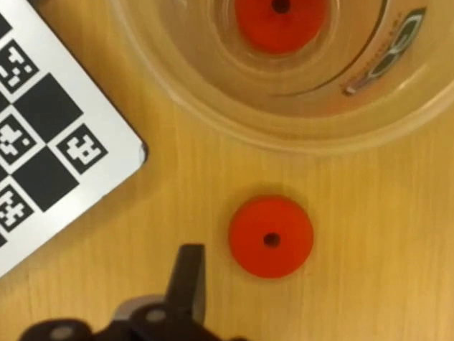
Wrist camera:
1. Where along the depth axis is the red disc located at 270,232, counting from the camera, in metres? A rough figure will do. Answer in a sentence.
The red disc located at 270,232 lies at roughly 0.23 m from the camera.
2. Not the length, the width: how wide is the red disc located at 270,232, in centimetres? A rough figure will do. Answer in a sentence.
The real-world width of the red disc located at 270,232 is close to 4 cm.
